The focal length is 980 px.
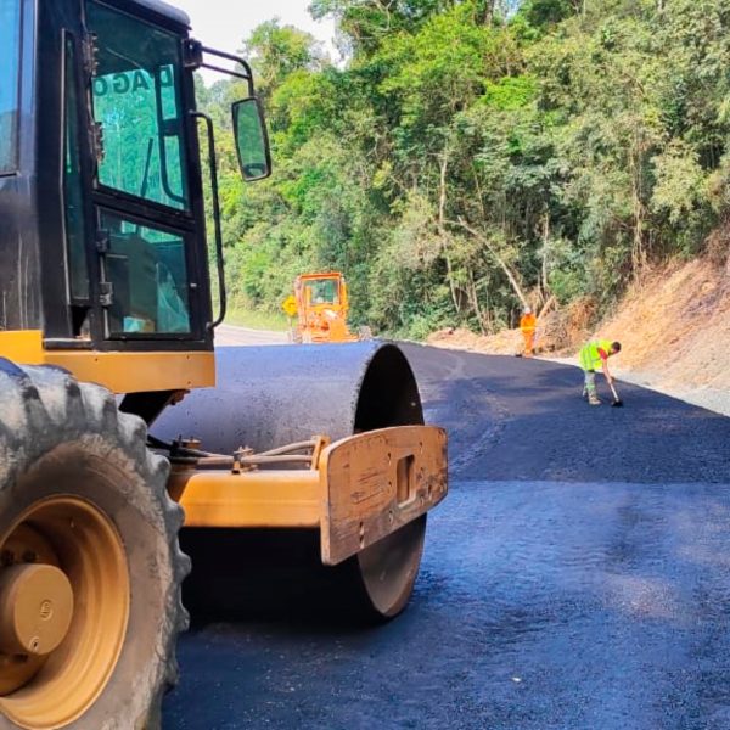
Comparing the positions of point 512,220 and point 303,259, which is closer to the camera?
point 512,220

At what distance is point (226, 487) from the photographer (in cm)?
341

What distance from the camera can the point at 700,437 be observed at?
406 inches

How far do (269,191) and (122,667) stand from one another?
182 feet

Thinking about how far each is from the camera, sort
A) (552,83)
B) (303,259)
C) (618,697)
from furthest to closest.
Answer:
(303,259) → (552,83) → (618,697)

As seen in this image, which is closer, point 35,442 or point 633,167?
point 35,442

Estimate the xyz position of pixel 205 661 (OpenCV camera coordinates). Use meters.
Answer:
(-0.66, 1.22, 4.05)

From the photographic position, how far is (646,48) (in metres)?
24.2

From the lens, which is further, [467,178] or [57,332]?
[467,178]

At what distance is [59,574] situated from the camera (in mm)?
2494

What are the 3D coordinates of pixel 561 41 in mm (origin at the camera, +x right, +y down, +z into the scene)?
(6132, -10080, 30719)

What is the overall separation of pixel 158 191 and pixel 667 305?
21.8 m

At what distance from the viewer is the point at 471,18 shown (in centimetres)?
3862

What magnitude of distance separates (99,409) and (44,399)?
8.1 inches

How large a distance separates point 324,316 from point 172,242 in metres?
25.0

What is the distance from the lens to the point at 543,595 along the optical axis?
5.05 metres

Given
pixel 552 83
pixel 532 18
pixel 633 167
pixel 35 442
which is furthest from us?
pixel 532 18

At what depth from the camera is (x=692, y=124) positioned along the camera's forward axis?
22.6 m

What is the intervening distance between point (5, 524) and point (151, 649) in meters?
0.62

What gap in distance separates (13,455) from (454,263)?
111ft

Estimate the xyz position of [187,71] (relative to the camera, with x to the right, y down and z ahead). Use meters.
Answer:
(-0.65, -1.08, 3.62)

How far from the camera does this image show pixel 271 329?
148 feet

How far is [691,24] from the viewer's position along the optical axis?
20234 mm
